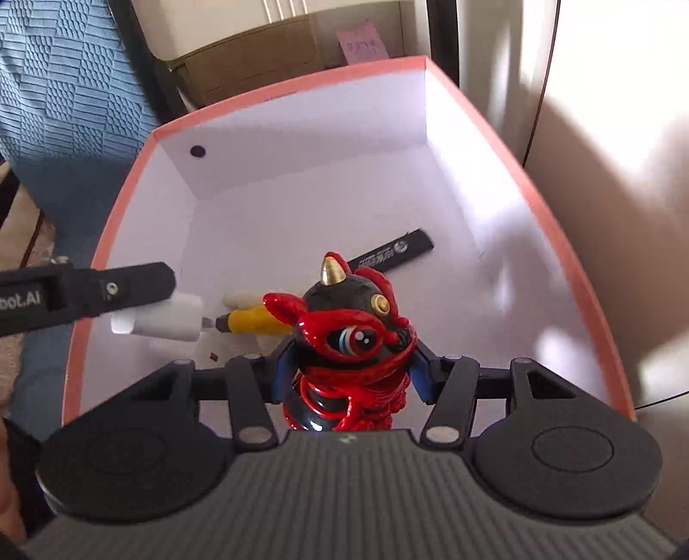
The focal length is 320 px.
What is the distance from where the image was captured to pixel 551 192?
34.2cm

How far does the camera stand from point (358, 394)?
0.111 m

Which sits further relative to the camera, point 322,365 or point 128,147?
point 128,147

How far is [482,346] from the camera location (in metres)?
0.219

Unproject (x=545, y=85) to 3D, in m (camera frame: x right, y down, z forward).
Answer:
(0.233, -0.225, 0.284)

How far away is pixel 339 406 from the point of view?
0.117m

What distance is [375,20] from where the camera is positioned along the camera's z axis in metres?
0.952

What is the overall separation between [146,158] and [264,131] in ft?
0.428

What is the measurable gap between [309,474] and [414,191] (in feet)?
0.964

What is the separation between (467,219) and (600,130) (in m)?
0.172

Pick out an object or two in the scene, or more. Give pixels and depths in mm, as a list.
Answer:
- red figurine (353, 340): 108 mm

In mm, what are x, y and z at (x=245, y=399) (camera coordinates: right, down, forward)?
(-26, 31, 71)

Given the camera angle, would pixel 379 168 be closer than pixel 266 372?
No

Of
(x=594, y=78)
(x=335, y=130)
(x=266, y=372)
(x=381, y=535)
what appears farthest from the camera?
(x=335, y=130)

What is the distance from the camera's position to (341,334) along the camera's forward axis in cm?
10.8

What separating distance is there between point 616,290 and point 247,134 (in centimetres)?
42.1

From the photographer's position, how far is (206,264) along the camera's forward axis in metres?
0.309

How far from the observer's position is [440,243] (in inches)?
10.70
